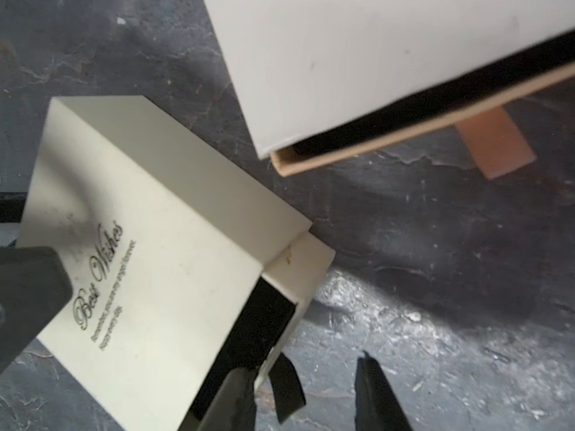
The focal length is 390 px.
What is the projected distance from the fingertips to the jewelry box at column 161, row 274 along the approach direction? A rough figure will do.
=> 0.03 metres.
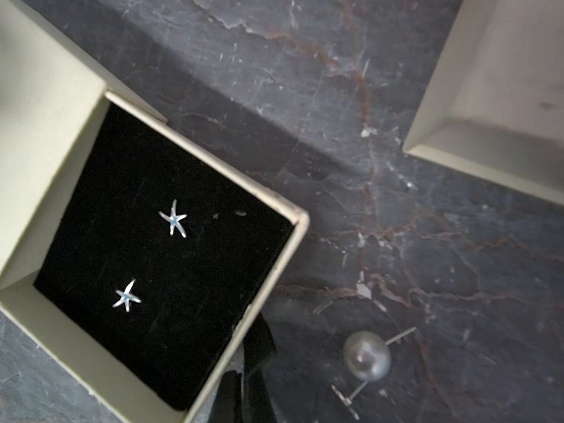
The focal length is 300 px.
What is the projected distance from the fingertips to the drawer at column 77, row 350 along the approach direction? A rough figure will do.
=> 0.02 metres.
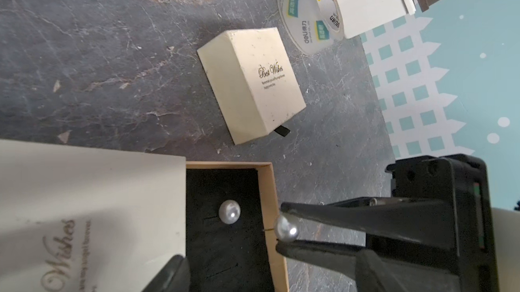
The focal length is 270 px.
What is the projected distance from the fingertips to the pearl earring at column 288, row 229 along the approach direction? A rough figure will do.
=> 0.03 metres.
